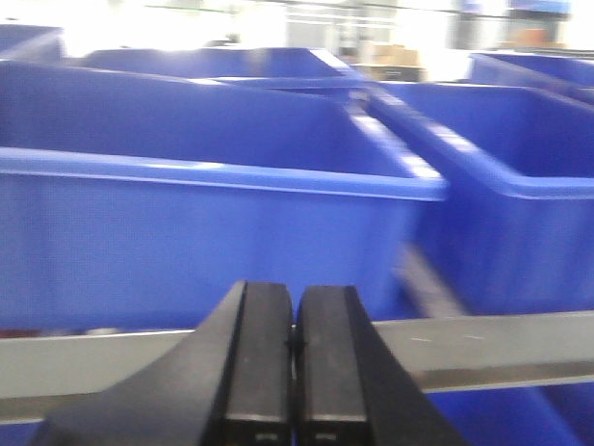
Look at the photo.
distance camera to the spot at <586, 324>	22.1 in
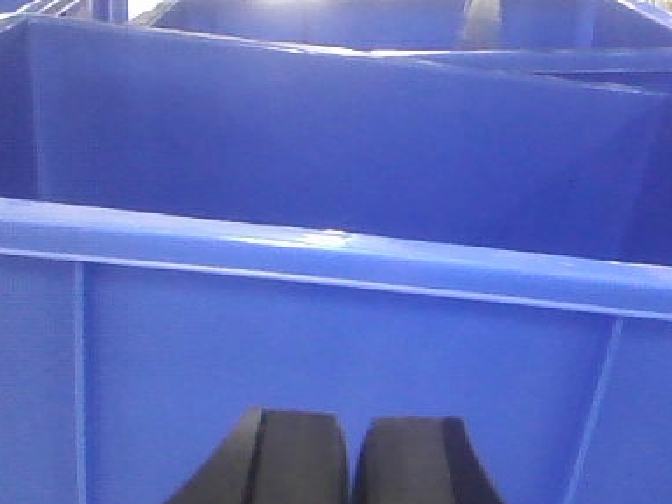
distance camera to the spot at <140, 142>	25.4 in
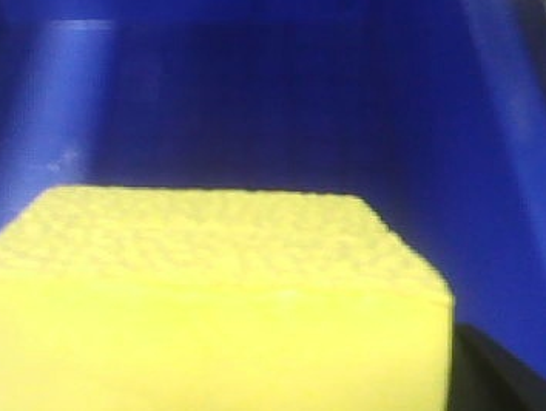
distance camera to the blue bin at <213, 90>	22.0 in
